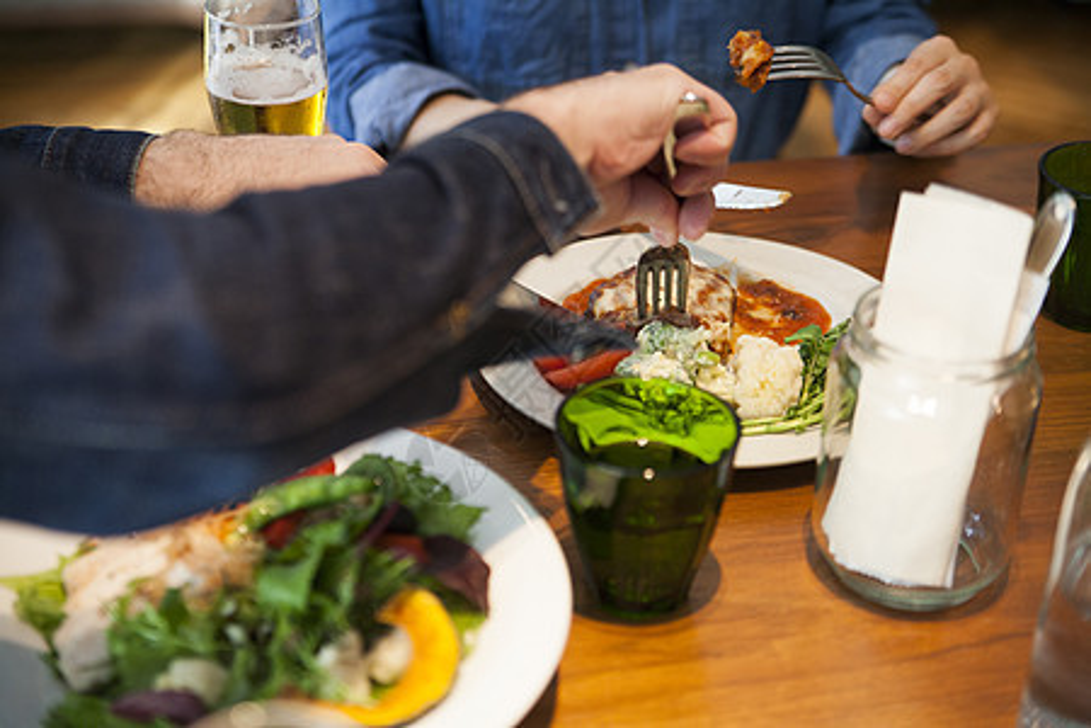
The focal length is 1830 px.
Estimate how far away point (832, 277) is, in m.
1.226
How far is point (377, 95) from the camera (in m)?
1.528
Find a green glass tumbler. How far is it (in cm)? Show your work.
Pixel: (643, 486)
Endpoints: (638, 617), (650, 379)
Span in the image = √((650 − 638)² + (617 − 379)²) = 238 px
Real span ≈ 12.0 cm
Distance from the camera = focal length × real span ÷ span in the image = 1830 × 12.0 ÷ 238 = 92.3 cm
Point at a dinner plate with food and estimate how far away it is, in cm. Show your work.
Pixel: (713, 340)
Endpoints: (486, 370), (835, 340)
Span in the image = √((835 − 486)² + (370 − 340)²) = 350 px
Real span ≈ 22.4 cm
Distance from the camera = focal length × real span ÷ span in the image = 1830 × 22.4 ÷ 350 = 117.1 cm
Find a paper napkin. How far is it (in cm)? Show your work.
Pixel: (915, 401)
Endpoints: (886, 581), (968, 197)
Span in the image = √((968 − 886)² + (581 − 197)²) = 393 px
Real span ≈ 19.2 cm
Distance from the camera = focal length × real span ÷ span in the image = 1830 × 19.2 ÷ 393 = 89.4 cm
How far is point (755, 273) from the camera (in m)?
1.249
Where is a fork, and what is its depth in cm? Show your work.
Pixel: (675, 258)
Endpoints: (655, 314), (687, 93)
Span in the image = √((687 − 655)² + (314 − 93)²) = 223 px
Real span ≈ 14.0 cm
Distance from the camera = focal length × real span ÷ span in the image = 1830 × 14.0 ÷ 223 = 114.9 cm
